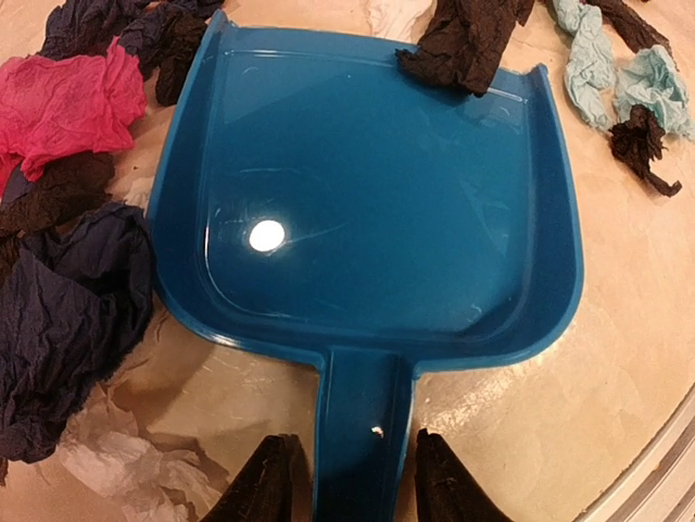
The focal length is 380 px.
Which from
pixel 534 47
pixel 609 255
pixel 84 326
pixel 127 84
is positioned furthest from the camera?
pixel 534 47

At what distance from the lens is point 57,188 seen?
88 millimetres

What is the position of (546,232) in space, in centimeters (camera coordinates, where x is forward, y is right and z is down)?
(10.6, 6.0, -0.9)

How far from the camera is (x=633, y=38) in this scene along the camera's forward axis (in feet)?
0.477

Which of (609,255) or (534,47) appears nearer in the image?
(609,255)

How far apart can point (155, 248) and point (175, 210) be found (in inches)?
0.57

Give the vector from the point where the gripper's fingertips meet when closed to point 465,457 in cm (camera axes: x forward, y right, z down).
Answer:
(0.5, 3.3, 0.6)

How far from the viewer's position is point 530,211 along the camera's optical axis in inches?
4.47

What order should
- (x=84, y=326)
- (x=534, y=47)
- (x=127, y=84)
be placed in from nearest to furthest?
(x=84, y=326) → (x=127, y=84) → (x=534, y=47)

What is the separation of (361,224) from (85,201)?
3.23 inches

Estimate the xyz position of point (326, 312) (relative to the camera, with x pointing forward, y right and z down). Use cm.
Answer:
(10.3, -0.6, 1.4)

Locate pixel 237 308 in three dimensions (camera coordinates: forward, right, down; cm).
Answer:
(10.2, -3.0, 1.3)

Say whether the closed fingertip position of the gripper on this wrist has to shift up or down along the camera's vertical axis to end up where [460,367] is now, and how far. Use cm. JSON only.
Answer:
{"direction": "up", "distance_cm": 2.7}

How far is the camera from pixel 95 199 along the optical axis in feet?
0.313

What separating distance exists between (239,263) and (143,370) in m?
0.043

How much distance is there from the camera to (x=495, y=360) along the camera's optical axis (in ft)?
0.267

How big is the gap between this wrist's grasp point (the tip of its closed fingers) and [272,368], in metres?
0.032

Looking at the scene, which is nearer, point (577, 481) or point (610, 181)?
point (577, 481)

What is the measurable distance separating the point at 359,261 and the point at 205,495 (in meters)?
0.081

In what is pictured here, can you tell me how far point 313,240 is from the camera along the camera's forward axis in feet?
0.351

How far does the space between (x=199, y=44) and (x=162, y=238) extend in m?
0.070

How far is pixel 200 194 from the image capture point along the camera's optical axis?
10.7 centimetres

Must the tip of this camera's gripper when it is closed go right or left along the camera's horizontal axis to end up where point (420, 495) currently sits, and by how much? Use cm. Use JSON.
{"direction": "right", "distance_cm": 1.8}

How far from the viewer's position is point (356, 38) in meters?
0.120

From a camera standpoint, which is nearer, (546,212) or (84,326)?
(84,326)

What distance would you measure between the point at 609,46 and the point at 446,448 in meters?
0.184

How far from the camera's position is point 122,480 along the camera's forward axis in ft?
0.215
